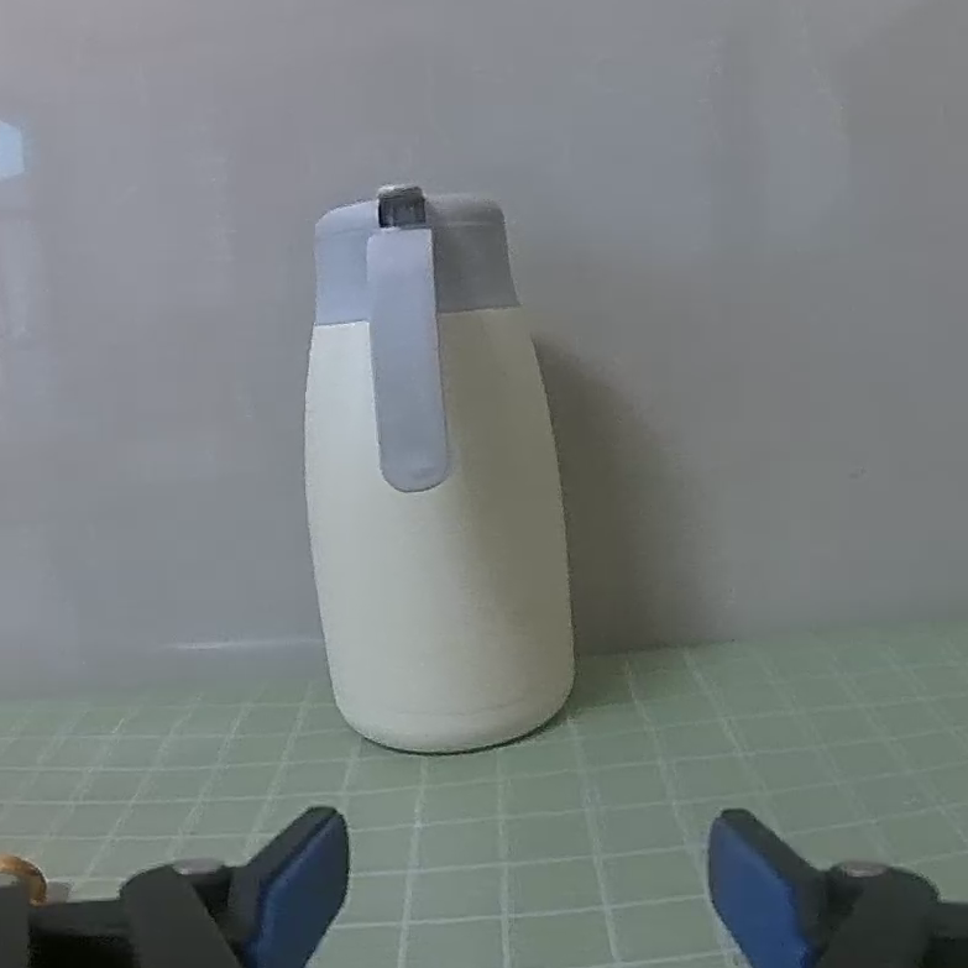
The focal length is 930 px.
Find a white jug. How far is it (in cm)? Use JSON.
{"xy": [432, 475], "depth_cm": 36.7}
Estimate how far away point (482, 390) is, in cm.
41.5
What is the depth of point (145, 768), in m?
0.464
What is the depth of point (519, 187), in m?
0.502
